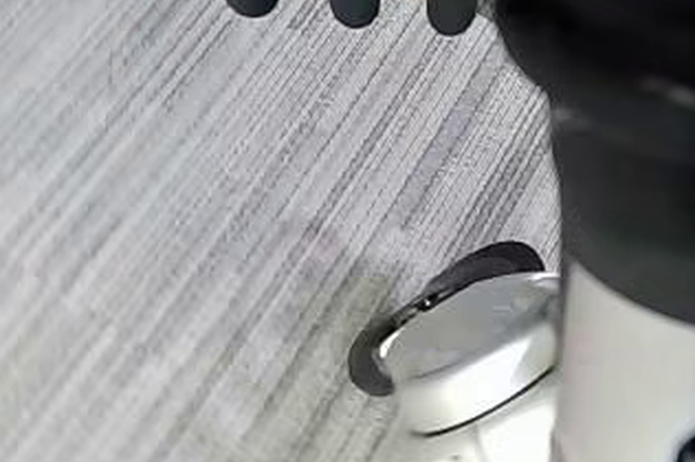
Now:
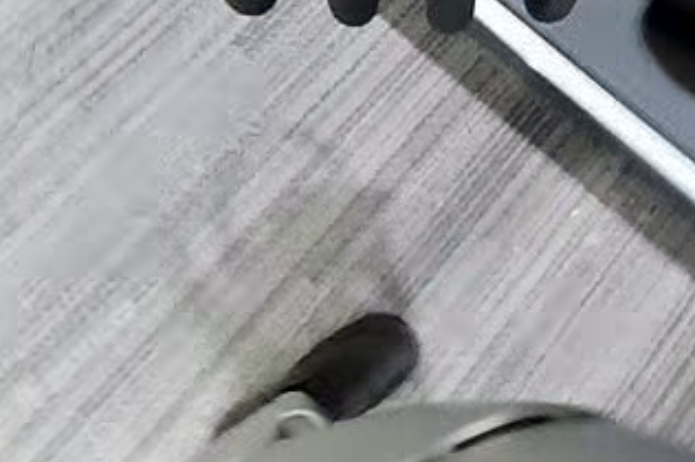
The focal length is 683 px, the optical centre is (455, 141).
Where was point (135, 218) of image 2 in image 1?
[227, 196]
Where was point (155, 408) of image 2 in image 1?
[276, 366]
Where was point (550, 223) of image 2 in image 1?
hidden
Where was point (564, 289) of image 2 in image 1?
hidden
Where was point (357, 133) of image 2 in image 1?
[415, 88]
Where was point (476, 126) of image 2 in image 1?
hidden
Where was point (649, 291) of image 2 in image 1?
out of view
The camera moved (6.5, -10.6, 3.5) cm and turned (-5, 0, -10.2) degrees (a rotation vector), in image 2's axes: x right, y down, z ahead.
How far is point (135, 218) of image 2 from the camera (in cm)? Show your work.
Same point in image 1: (227, 196)
Lens distortion: small
With the camera's turn undone = (227, 196) rotated by (5, 0, 10.2) degrees = (226, 95)
Disparity in y = 95 - 218 = -123 px
Pixels from centre = 95 - 141 = -46 px
Depth = (focal length * move down - pixels from centre * move ahead) / disparity = (683 * (-10.6) - (-46) * 3.5) / (-123) = (-7239.8 - (-161)) / (-123) = -7078.8 / (-123) = 57.6 cm
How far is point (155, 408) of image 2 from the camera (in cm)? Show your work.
Same point in image 1: (276, 366)
Lens distortion: small
With the camera's turn undone = (276, 366) rotated by (5, 0, 10.2) degrees = (249, 268)
Disparity in y = 268 - 408 = -140 px
Pixels from centre = 268 - 141 = 127 px
Depth = (focal length * move down - pixels from centre * move ahead) / disparity = (683 * (-10.6) - 127 * 3.5) / (-140) = (-7239.8 - 444.5) / (-140) = -7684.3 / (-140) = 54.9 cm
